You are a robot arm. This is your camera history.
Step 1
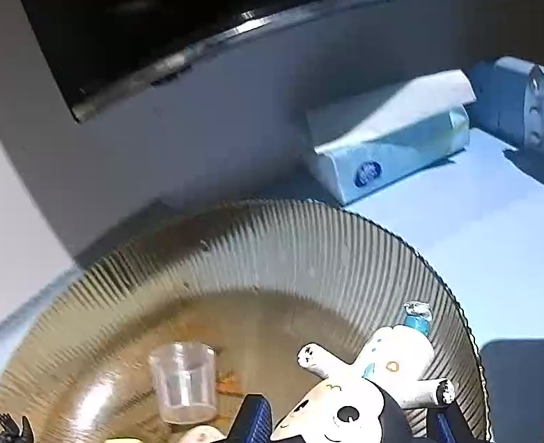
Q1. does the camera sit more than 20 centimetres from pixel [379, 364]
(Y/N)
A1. N

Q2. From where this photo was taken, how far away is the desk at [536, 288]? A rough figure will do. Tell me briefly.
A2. Looks like 22 centimetres.

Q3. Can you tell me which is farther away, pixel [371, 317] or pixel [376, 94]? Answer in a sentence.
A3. Pixel [376, 94] is further.

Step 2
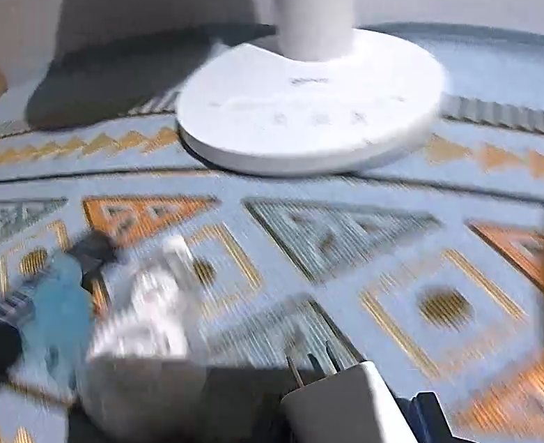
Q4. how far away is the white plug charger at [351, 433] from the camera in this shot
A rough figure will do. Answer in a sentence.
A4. It's about 9 centimetres away.

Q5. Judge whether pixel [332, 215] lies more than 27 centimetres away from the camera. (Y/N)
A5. N

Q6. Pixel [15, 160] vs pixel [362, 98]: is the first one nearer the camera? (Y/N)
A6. N

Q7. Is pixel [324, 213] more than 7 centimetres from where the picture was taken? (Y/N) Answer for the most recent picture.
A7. Y

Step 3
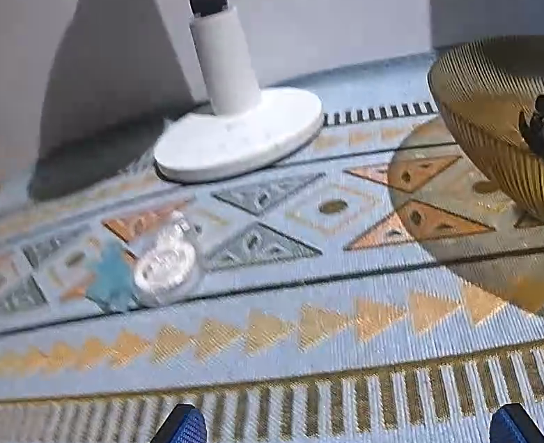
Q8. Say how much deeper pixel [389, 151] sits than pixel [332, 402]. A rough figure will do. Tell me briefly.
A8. 15 centimetres behind.

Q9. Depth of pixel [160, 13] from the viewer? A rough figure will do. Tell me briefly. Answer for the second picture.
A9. Somewhere near 34 centimetres.

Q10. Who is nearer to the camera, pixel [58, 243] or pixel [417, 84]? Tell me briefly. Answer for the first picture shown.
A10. Closer: pixel [417, 84]

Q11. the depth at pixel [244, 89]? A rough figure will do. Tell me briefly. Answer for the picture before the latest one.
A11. Depth: 24 centimetres.

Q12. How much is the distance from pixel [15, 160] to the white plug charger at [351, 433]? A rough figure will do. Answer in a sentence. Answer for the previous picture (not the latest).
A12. The distance is about 31 centimetres.

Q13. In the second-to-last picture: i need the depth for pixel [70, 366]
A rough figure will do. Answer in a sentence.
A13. It's 14 centimetres away.

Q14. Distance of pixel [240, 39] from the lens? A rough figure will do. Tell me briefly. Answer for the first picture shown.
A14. About 24 centimetres from the camera.

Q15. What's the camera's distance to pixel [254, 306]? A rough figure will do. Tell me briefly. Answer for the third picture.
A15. Estimated at 22 centimetres.

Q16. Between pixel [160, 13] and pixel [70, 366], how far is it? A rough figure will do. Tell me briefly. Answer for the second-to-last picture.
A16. Close to 31 centimetres.

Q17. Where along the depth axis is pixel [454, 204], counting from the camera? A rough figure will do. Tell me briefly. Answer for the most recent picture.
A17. Looks like 24 centimetres.

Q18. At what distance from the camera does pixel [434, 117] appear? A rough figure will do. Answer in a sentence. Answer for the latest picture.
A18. The camera is 34 centimetres from pixel [434, 117].

